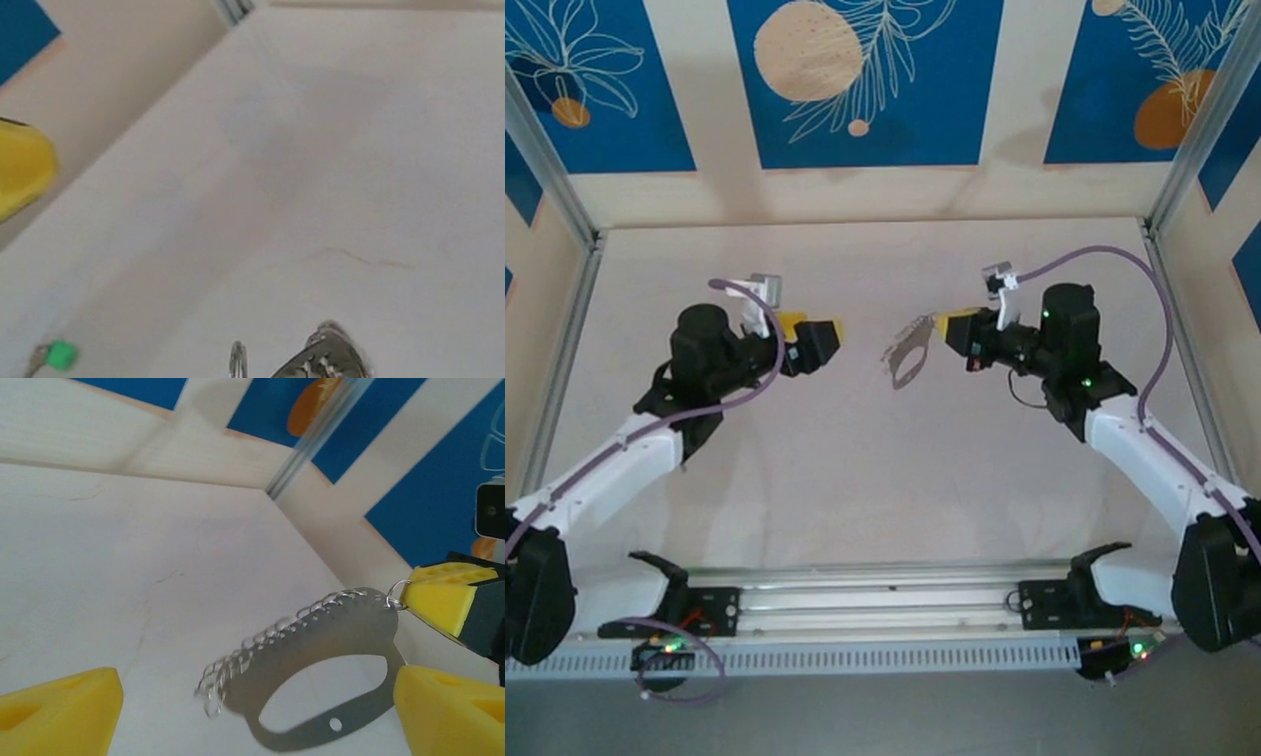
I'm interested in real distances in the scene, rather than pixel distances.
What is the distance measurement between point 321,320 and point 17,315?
34.4 centimetres

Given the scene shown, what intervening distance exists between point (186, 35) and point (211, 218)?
409 mm

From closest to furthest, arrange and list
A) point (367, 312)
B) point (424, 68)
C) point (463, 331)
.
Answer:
point (463, 331) < point (367, 312) < point (424, 68)

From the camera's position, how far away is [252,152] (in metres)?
0.60

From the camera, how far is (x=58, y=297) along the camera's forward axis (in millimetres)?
586

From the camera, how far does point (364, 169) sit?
0.50 m

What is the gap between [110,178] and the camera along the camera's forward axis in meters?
0.70

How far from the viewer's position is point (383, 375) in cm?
36.1

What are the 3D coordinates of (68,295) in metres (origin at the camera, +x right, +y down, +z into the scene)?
(-0.182, 0.106, 0.577)

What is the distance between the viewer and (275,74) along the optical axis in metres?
0.69

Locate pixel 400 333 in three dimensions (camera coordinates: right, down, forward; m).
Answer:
(0.094, 0.092, 0.376)

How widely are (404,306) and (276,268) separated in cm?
11.5

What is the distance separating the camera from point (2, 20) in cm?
70.8

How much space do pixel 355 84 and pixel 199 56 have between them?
1.189 feet

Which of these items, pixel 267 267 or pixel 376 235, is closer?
pixel 376 235

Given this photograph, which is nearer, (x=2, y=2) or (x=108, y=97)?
(x=2, y=2)

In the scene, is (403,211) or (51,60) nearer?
(403,211)

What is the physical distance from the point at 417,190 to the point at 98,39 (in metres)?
0.51

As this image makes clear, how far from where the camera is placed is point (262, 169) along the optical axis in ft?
1.87

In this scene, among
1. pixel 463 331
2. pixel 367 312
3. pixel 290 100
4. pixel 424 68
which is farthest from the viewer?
pixel 290 100

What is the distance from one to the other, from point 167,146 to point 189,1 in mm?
278

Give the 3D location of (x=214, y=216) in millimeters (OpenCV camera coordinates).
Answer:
(-35, 26, 554)

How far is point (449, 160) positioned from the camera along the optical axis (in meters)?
0.46
